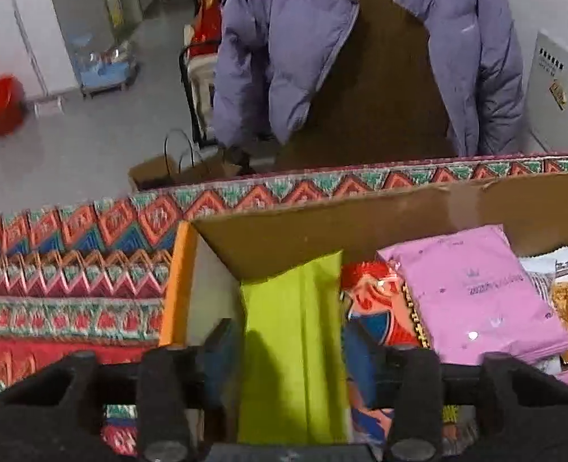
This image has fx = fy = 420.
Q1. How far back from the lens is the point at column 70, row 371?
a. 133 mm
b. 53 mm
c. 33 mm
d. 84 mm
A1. d.

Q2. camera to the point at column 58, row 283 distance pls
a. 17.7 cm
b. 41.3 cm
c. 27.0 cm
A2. c.

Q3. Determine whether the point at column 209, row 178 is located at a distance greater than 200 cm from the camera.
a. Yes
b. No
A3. b.

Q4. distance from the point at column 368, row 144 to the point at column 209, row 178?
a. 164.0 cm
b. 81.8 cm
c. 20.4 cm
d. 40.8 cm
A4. d.

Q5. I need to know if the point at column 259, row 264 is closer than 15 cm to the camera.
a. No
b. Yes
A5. a.

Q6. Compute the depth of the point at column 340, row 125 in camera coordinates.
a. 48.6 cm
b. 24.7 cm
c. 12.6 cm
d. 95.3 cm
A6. d.

